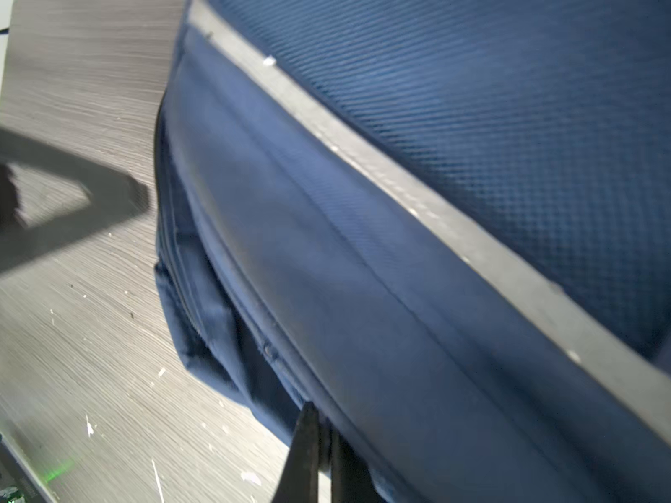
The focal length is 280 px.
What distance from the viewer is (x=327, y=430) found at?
0.263ft

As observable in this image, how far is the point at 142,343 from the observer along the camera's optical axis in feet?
0.849

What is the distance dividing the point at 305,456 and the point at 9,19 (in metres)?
0.652

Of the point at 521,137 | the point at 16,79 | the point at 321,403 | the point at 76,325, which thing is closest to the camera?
the point at 521,137

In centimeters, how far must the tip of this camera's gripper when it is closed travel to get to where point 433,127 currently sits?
8.6

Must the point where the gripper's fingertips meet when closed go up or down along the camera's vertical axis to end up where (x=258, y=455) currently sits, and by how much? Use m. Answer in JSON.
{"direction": "down", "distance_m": 0.089}

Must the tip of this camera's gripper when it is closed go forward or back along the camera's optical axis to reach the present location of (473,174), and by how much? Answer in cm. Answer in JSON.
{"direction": "back", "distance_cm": 3.3}

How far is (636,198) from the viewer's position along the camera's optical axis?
5.4cm

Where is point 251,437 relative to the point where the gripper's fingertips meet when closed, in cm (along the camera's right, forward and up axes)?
(-6.2, 11.3, -7.8)

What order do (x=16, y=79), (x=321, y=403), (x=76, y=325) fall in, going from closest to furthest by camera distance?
(x=321, y=403), (x=76, y=325), (x=16, y=79)

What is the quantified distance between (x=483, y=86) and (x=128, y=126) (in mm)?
325

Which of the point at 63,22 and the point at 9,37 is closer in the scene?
the point at 63,22

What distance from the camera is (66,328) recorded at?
1.017ft

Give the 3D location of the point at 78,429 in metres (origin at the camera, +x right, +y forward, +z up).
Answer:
(-0.277, 0.297, -0.179)

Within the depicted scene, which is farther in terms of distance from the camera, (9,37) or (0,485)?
(9,37)

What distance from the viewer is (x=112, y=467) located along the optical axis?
0.274m

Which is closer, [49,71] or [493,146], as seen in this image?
[493,146]

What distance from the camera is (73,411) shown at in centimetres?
30.1

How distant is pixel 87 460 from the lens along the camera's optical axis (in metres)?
0.290

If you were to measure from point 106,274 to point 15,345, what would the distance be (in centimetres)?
21.5

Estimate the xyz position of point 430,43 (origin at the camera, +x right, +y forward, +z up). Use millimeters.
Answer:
(21, 65, 44)

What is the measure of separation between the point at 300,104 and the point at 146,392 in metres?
0.289

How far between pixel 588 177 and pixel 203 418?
27.3cm

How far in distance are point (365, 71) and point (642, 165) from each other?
59mm

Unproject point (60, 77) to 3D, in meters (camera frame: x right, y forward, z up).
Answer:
(-0.327, 0.329, 0.192)

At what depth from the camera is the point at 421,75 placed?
66 millimetres

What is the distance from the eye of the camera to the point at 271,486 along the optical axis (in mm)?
200
